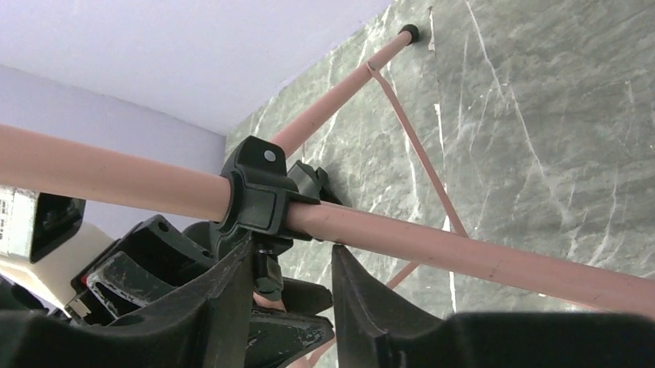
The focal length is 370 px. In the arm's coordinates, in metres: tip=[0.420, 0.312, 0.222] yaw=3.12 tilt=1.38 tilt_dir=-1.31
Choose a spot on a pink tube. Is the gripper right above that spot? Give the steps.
Pink tube: pixel (452, 254)
Going straight down, the gripper lands at: (541, 290)
Error right in the picture: about 0.035 m, ignoring height (the point only appears left of the landing spot because of the viewpoint)
Error up in the picture: about 0.000 m
Picture right, in the arm's axes = (cos(yaw), sin(yaw)) = (cos(3.12), sin(3.12)) = (-1.000, 0.022)
Picture up, in the arm's axes = (-sin(yaw), cos(yaw)) = (-0.022, -1.000)
Move = error right * picture right + error up * picture up = 0.035 * (-1.000, 0.022) + 0.000 * (-0.022, -1.000) = (-0.035, 0.001) m
Goal = tip + move = (0.420, 0.312) + (-0.035, 0.001) = (0.385, 0.313) m
Length of the move = sqrt((-0.035)^2 + 0.001^2) = 0.035 m
Lined up (within 0.02 m)? 0.035 >= 0.02, so no
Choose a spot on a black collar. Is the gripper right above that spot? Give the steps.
Black collar: pixel (259, 196)
Going straight down, the gripper lands at: (541, 290)
Error right in the picture: about -0.002 m
Error up in the picture: about 0.021 m
Picture right, in the arm's axes = (cos(yaw), sin(yaw)) = (cos(3.12), sin(3.12)) = (-1.000, 0.022)
Picture up, in the arm's axes = (-sin(yaw), cos(yaw)) = (-0.022, -1.000)
Move = error right * picture right + error up * picture up = -0.002 * (-1.000, 0.022) + 0.021 * (-0.022, -1.000) = (0.002, -0.021) m
Goal = tip + move = (0.420, 0.312) + (0.002, -0.021) = (0.422, 0.291) m
Length of the move = sqrt(0.002^2 + (-0.021)^2) = 0.021 m
Lined up (within 0.02 m)? 0.021 >= 0.02, so no
